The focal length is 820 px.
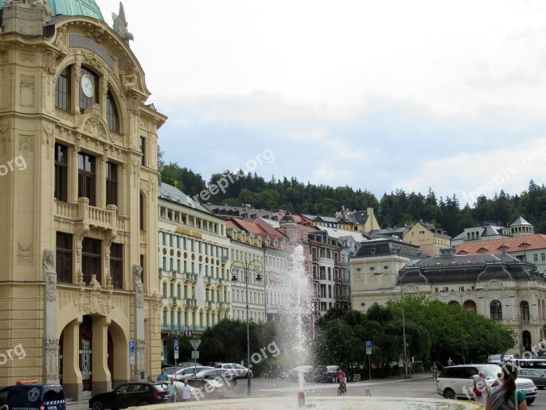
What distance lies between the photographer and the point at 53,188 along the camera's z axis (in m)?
46.0

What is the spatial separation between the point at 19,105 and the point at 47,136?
223cm

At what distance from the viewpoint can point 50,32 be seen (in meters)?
46.3

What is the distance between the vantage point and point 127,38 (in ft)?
184

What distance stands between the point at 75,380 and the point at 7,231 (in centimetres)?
940

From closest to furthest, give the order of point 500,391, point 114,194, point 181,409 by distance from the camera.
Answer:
point 500,391 < point 181,409 < point 114,194

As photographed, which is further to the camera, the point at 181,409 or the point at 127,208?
the point at 127,208

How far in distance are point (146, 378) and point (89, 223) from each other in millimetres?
12146

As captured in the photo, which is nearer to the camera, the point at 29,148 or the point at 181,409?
the point at 181,409

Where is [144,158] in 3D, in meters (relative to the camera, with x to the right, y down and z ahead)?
(-9.26, -3.35, 59.33)

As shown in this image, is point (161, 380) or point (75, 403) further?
point (161, 380)

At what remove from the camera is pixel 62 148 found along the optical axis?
1898 inches

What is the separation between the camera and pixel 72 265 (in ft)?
156

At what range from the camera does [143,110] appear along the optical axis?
58303 mm

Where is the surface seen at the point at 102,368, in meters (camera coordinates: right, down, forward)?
(-10.36, 9.95, 49.96)

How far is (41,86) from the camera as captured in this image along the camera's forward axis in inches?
1784

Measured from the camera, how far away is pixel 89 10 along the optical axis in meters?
54.8

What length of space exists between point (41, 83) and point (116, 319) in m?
15.4

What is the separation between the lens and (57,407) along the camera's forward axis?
32.5 m

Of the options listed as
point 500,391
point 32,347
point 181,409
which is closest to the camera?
point 500,391

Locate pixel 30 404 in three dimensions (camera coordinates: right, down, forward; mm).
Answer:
(-9491, 7805, 32009)

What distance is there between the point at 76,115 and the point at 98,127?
2.57m

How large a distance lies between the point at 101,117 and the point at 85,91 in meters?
1.85
